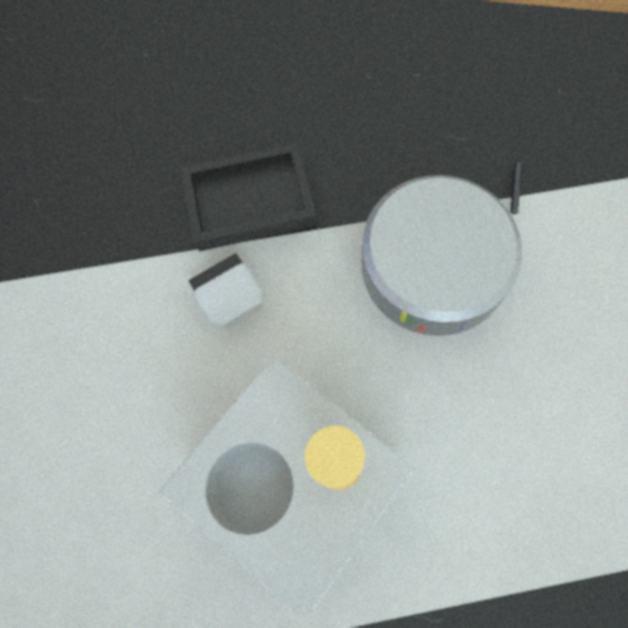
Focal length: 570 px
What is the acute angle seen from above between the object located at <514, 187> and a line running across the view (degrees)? 80
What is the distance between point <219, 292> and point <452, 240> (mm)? 130
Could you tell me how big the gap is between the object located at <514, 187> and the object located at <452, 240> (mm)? 16
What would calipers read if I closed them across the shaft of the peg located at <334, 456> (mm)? 17
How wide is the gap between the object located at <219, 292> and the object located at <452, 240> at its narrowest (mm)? 57
